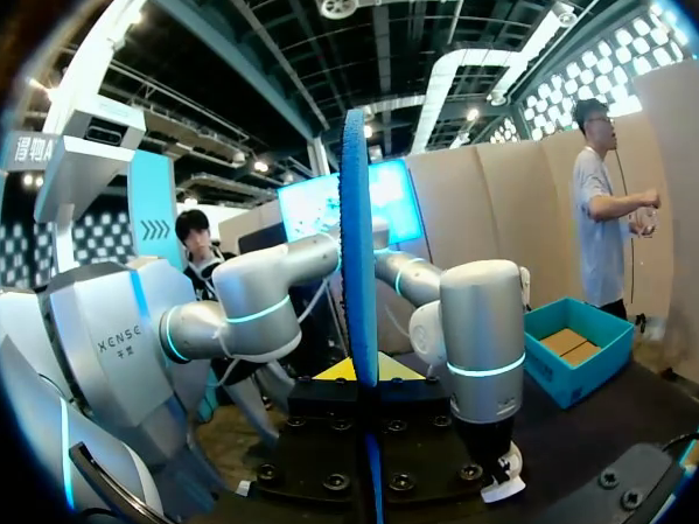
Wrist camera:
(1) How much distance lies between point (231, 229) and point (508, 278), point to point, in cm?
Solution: 288.9 centimeters
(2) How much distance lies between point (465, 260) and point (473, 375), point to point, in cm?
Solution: 198.3 centimeters
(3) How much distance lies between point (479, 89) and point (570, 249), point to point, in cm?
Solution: 515.9 centimeters
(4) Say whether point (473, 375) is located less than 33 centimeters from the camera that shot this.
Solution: yep
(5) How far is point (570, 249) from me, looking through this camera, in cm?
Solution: 168.7 centimeters
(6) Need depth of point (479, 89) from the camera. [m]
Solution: 4.412 meters
